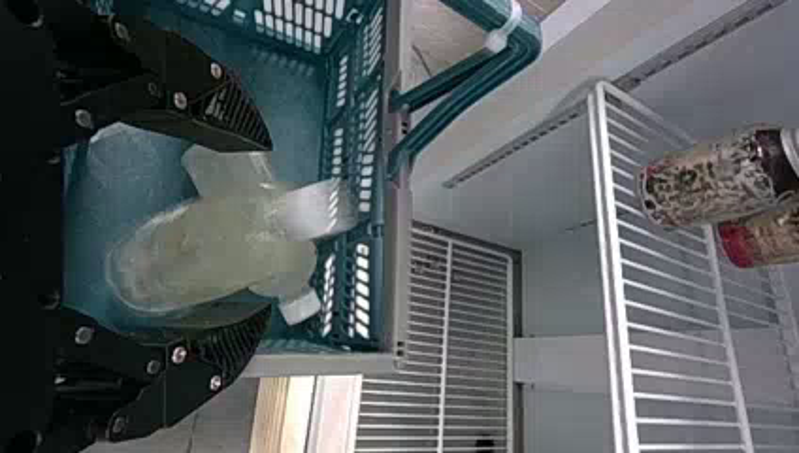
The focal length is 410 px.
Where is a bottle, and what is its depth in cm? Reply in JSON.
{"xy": [711, 184], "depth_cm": 31.3}
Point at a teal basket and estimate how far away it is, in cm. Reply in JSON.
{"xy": [309, 51], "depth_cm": 34.1}
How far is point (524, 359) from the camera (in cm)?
82.0
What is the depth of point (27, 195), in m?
0.078
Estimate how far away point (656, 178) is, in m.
0.346
